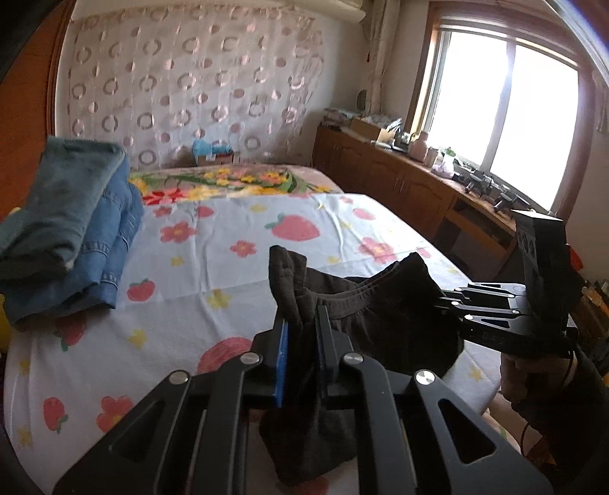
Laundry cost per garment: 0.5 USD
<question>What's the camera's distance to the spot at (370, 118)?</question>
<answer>approx. 1.73 m</answer>
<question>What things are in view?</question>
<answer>In view are folded jeans, a dark garment, a bed with a printed sheet, black grippers, a window, curtains and wooden cabinets.</answer>
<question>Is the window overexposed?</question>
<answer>Yes, the window is so bright that it looks almost pure white.</answer>
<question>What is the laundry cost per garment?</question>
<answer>The laundry cost is 0.5 USD per garment.</answer>
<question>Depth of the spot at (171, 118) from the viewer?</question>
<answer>approx. 1.42 m</answer>
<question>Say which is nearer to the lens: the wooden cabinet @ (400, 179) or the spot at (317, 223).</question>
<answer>the spot at (317, 223)</answer>
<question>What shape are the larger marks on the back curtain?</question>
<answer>They are shaped like rings.</answer>
